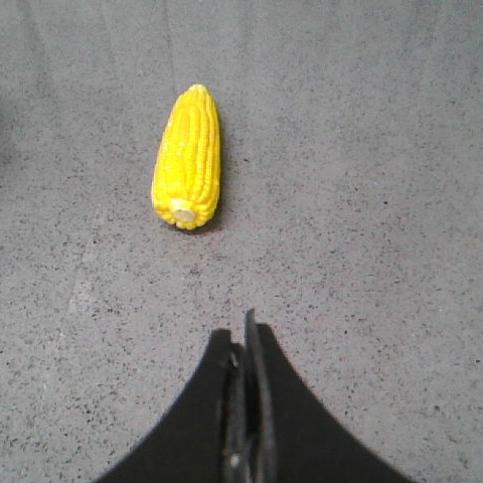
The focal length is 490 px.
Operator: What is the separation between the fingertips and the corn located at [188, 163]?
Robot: ~27.3 centimetres
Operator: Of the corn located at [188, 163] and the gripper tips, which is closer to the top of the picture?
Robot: the corn located at [188, 163]
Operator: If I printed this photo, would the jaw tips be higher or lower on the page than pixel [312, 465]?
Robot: higher
